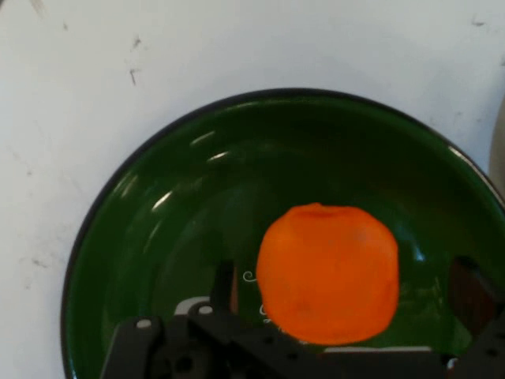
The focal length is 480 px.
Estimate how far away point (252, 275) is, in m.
0.251
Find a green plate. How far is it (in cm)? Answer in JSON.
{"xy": [189, 197], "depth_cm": 25.4}
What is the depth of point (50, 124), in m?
0.279
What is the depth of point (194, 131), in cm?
23.8
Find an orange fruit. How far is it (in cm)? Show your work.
Pixel: (328, 272)
Endpoints: (256, 274), (398, 274)
Apparent size = 398 − 256 = 142 px
Physical size ≈ 6.1 cm
Depth = focal length × physical size ÷ apparent size = 480 × 6.1 ÷ 142 = 20.6 cm
